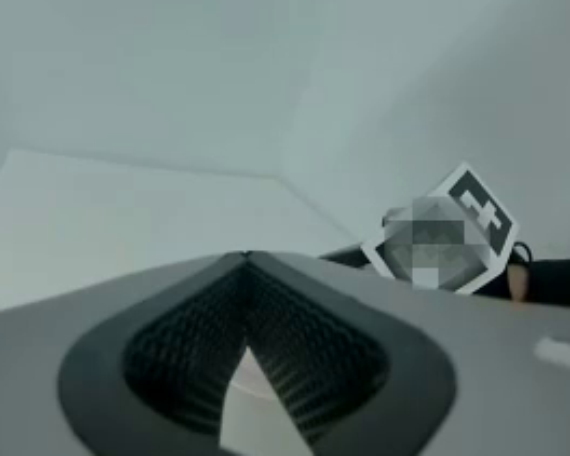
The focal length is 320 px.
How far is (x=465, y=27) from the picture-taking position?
0.435 m

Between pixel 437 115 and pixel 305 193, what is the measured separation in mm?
353

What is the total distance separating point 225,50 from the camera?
59.0 cm

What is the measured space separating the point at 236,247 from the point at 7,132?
46.2 centimetres

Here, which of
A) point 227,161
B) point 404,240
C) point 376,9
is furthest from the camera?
point 227,161

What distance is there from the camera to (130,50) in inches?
19.42

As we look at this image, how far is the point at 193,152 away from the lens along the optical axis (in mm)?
682

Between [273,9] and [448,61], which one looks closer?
[448,61]

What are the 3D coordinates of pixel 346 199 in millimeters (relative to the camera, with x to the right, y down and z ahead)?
(125, -54, 673)

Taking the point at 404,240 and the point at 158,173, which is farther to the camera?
the point at 158,173

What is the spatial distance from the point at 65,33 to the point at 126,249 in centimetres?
39.2

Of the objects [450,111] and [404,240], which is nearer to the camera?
[404,240]

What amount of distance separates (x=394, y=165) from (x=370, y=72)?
199 millimetres

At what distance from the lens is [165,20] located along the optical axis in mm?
493

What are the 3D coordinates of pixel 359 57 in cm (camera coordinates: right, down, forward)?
(16.7, -34.8, 61.6)

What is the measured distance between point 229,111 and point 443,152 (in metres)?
0.441

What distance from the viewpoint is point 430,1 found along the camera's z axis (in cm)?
47.1

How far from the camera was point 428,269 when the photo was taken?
20.6 cm

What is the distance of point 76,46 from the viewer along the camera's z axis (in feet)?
1.443

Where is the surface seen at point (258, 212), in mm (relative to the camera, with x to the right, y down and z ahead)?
(-51, -27, 631)

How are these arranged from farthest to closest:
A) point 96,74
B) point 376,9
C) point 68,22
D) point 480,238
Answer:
point 376,9, point 96,74, point 68,22, point 480,238

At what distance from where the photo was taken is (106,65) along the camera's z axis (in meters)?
0.487

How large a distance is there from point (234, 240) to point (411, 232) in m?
0.345
